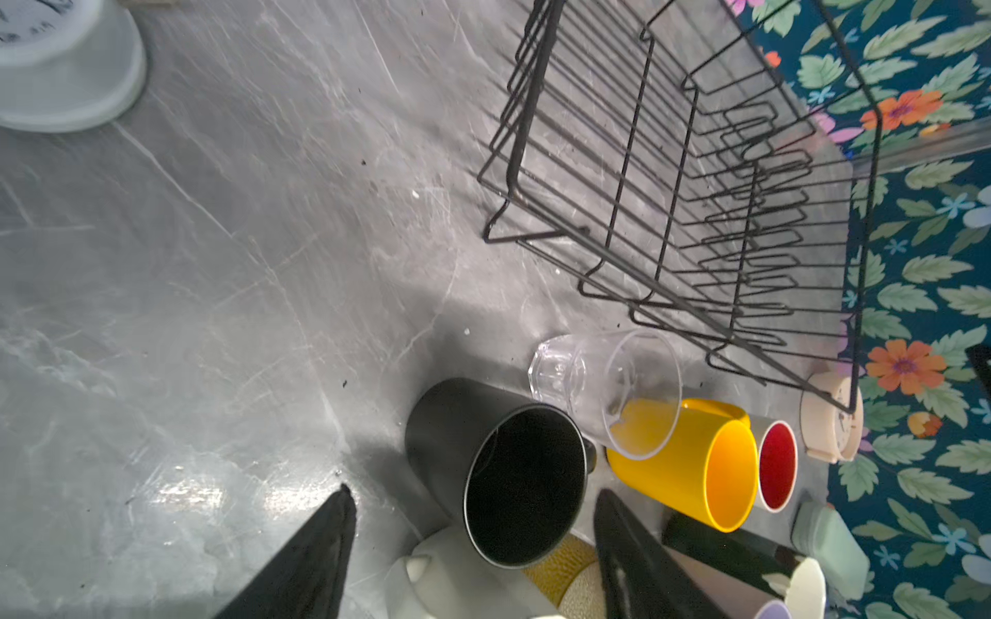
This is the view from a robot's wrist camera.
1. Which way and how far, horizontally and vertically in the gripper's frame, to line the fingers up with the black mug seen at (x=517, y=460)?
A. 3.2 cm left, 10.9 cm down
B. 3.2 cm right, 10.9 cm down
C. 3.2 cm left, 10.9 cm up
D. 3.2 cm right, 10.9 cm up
B
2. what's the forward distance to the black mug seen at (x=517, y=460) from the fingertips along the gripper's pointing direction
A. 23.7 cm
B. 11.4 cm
B
